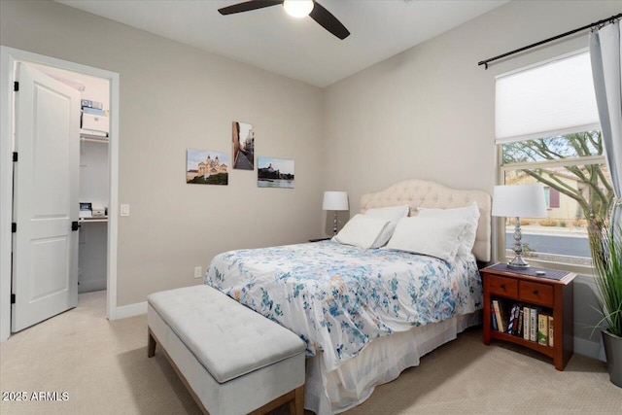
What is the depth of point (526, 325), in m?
2.312
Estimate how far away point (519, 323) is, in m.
2.367
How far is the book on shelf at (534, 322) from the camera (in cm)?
227.6
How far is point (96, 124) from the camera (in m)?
3.867
